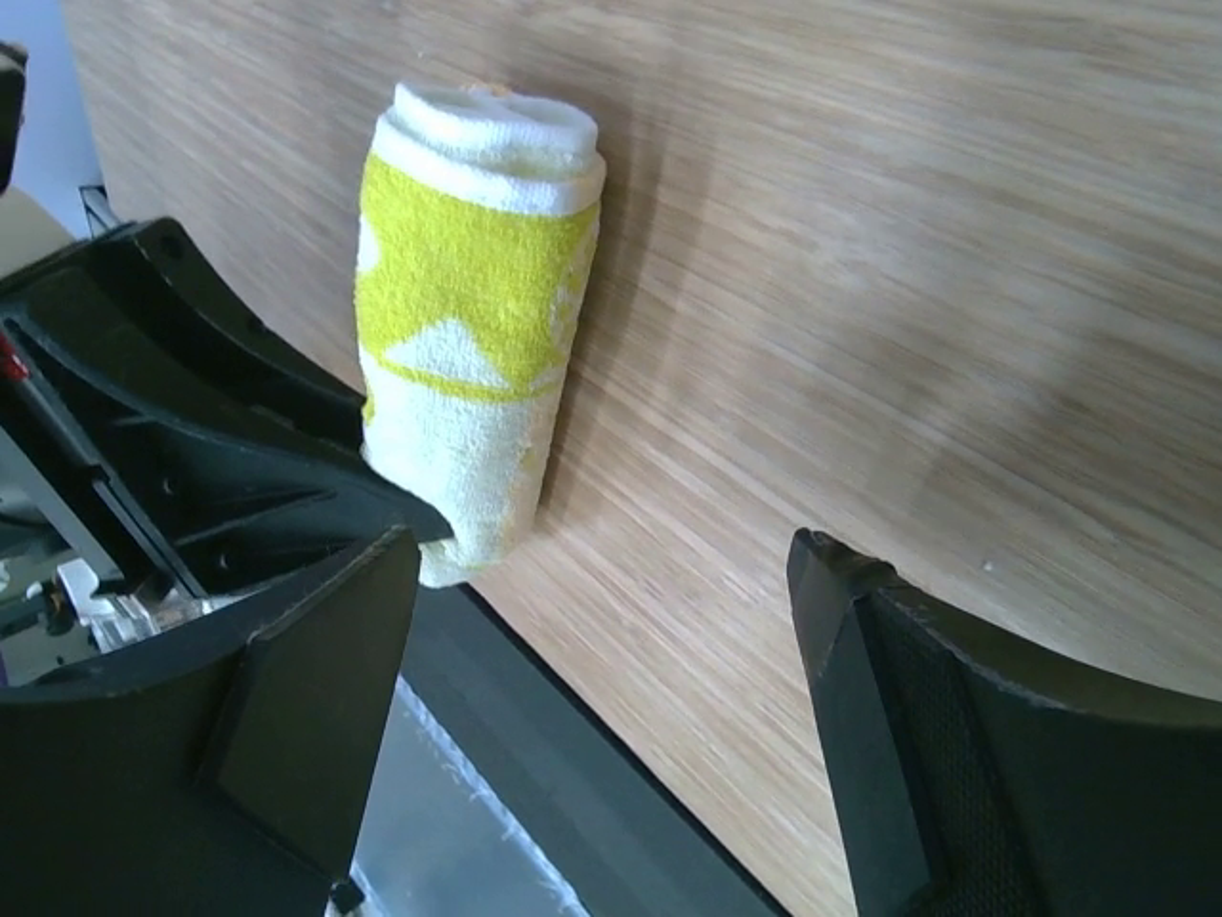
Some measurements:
The width across the towel works out to 5 centimeters.
